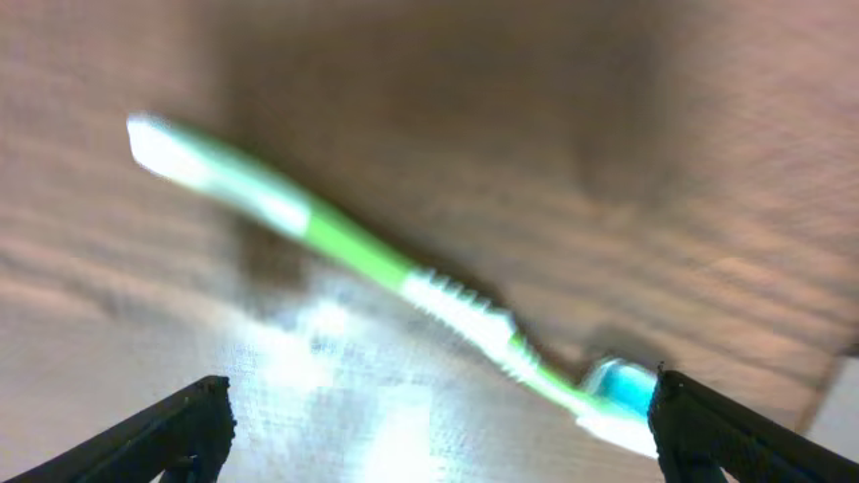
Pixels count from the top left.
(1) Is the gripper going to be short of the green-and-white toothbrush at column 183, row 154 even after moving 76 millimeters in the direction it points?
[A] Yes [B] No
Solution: B
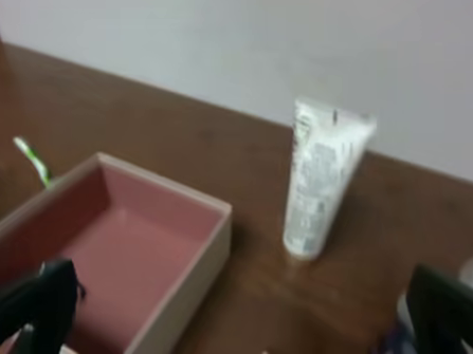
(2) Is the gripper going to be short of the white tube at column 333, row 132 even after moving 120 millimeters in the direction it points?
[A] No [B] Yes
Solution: B
